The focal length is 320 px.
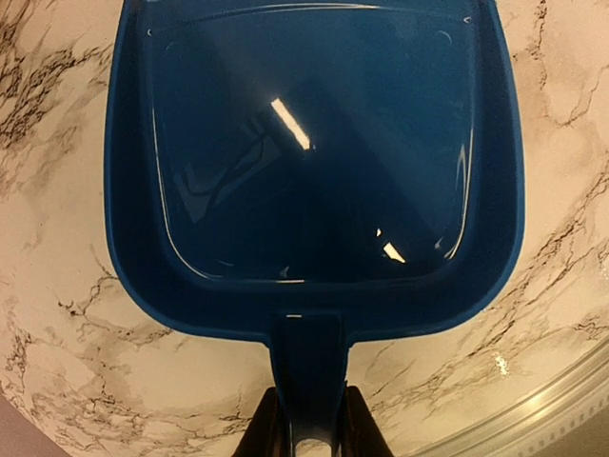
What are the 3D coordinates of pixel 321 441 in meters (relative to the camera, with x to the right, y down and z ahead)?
(0.003, 0.059, 0.079)

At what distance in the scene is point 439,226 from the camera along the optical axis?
0.093 meters

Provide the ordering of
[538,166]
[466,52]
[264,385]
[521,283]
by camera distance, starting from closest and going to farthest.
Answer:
[466,52] → [538,166] → [521,283] → [264,385]

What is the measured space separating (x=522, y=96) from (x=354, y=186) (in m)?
0.079

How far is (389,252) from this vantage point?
96 mm

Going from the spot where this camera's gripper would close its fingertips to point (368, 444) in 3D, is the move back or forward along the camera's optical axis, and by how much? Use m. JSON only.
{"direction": "back", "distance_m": 0.030}

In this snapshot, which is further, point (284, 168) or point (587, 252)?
point (587, 252)

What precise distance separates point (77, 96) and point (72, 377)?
190mm

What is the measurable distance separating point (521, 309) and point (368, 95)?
0.415ft

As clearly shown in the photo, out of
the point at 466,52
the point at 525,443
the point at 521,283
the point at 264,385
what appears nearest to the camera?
the point at 466,52

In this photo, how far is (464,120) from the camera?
0.088 metres

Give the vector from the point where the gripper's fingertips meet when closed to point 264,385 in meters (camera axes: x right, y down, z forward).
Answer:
(-0.026, 0.026, 0.064)

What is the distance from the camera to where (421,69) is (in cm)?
8.9

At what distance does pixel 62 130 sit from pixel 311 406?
146 millimetres

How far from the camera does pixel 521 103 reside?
0.099 meters

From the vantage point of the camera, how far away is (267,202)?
95 mm

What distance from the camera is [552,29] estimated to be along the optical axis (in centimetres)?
8.5

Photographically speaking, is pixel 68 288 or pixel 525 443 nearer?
pixel 68 288

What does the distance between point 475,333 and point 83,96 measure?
0.209 metres

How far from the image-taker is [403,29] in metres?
0.087

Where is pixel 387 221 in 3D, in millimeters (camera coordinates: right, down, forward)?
(23, -4, 94)

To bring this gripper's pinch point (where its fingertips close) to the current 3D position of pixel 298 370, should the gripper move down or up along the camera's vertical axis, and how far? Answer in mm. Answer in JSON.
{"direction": "up", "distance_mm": 18}

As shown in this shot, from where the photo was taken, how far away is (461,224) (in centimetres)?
9.2

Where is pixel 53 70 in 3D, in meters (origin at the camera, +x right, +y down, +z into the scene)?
(-0.112, -0.072, 0.097)

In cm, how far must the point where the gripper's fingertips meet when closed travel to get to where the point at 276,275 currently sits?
4.3

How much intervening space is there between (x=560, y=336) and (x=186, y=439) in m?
0.255

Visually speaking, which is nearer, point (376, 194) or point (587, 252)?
point (376, 194)
